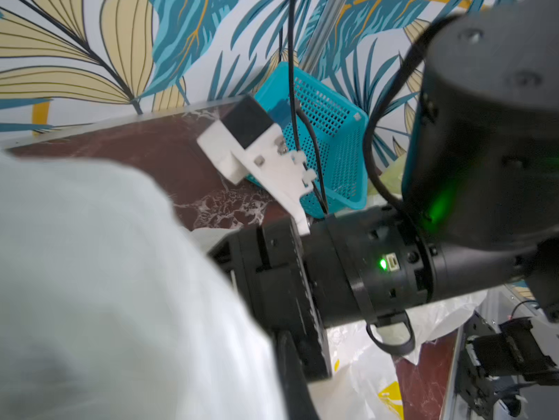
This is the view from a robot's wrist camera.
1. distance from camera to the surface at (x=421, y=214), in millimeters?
100 millimeters from the camera.
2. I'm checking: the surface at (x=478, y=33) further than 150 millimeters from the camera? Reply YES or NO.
NO.
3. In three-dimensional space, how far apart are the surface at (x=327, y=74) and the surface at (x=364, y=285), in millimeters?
Around 788 millimeters.
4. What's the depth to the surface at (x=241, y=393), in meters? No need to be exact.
The depth is 0.07 meters.
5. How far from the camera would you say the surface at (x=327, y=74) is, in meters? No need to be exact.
0.76 meters from the camera.
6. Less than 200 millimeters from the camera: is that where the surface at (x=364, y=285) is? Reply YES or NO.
YES.
